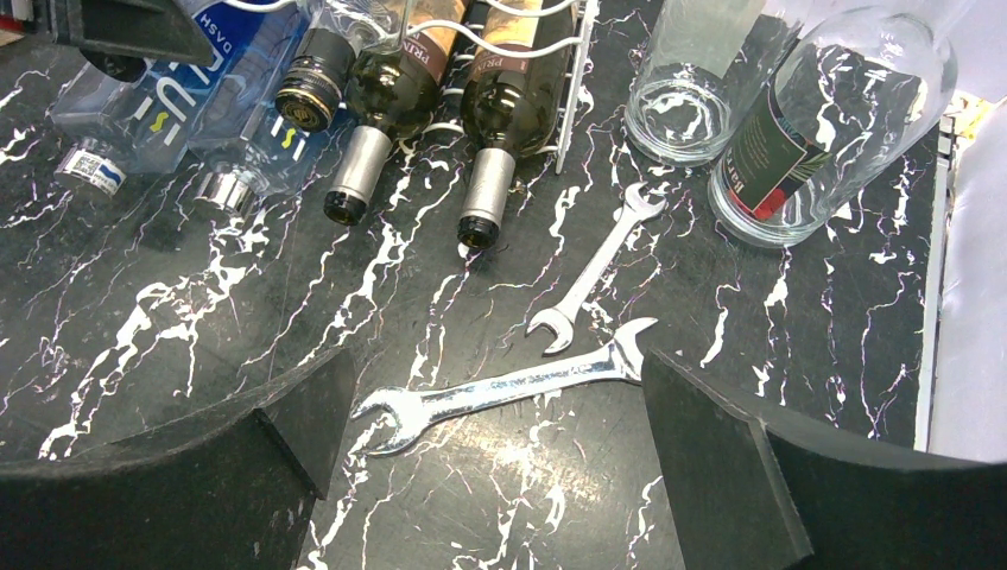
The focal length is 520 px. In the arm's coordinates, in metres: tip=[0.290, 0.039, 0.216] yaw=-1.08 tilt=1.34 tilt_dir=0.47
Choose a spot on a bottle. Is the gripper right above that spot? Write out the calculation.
Bottle: at (512, 95)
Going straight down, the gripper lands at: (479, 461)
Error right in the image ≈ 0.019 m
Error up in the image ≈ 0.240 m
Image right, in the arm's axes = (cos(yaw), sin(yaw)) = (cos(-1.08), sin(-1.08)) = (0.471, -0.882)
Image up, in the arm's axes = (-sin(yaw), cos(yaw)) = (0.882, 0.471)
Move = error right * image right + error up * image up = 0.019 * (0.471, -0.882) + 0.240 * (0.882, 0.471) = (0.221, 0.096) m
Goal = tip + move = (0.290, 0.039) + (0.221, 0.096) = (0.511, 0.135) m
Distance to move = sqrt(0.221^2 + 0.096^2) = 0.241 m
Lined up (within 0.02 m)? 0.241 >= 0.02, so no
